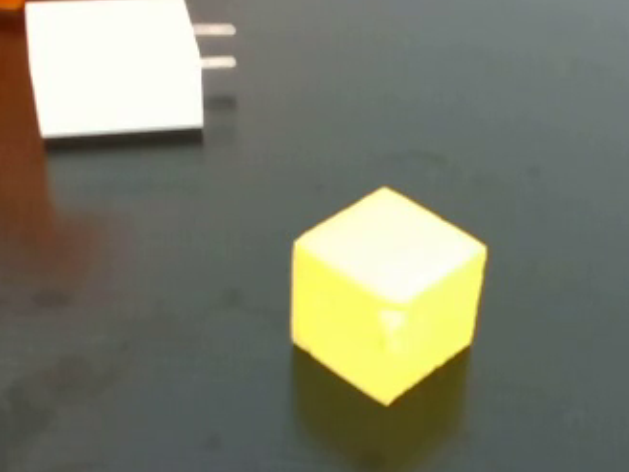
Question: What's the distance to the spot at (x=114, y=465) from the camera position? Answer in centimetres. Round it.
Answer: It's roughly 29 cm from the lens.

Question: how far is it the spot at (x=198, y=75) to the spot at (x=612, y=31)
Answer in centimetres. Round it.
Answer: Around 19 cm.

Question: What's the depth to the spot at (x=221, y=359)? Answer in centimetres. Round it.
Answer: It's about 32 cm away.

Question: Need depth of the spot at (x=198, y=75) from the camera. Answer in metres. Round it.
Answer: About 0.39 m.

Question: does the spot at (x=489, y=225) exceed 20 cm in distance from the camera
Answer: Yes.

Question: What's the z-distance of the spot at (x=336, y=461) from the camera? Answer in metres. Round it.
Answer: Its depth is about 0.29 m.

